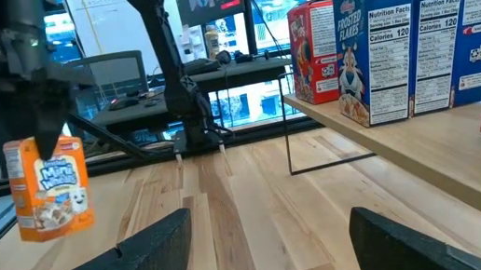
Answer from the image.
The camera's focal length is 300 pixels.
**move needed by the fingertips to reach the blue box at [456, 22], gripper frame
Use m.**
Travel 0.173 m right, 0.083 m up and 0.195 m forward.

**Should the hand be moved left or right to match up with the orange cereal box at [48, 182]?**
That's left.

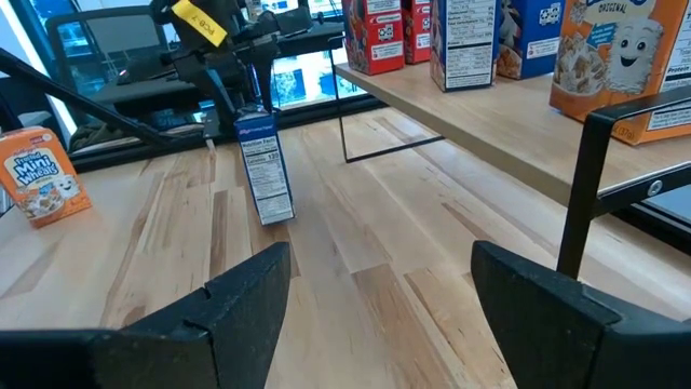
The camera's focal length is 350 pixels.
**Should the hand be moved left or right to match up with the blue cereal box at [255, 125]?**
That's left.

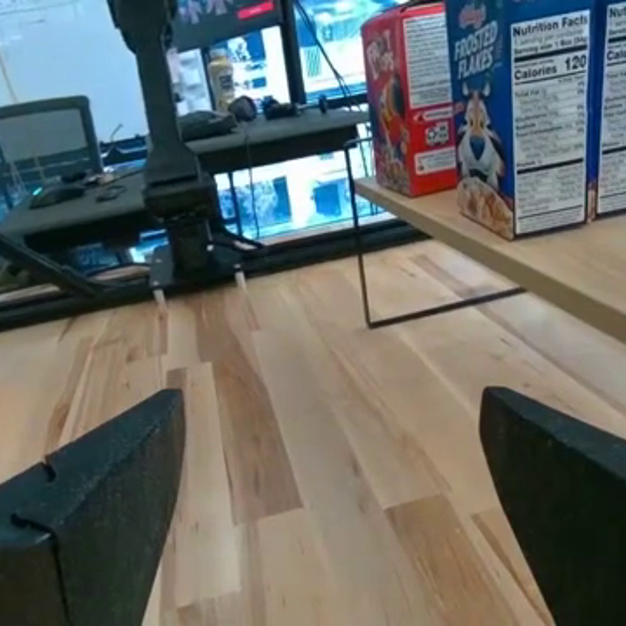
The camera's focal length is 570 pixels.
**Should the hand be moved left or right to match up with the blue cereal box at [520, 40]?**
That's right.

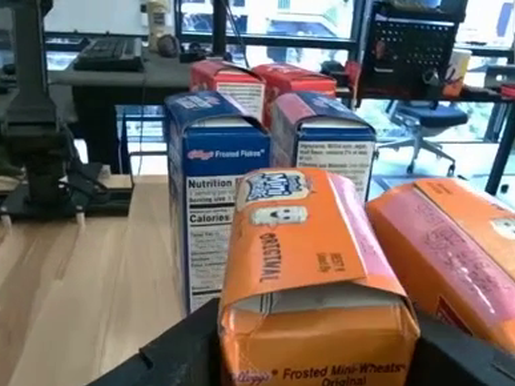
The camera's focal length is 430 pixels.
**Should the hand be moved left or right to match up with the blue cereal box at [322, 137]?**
That's right.

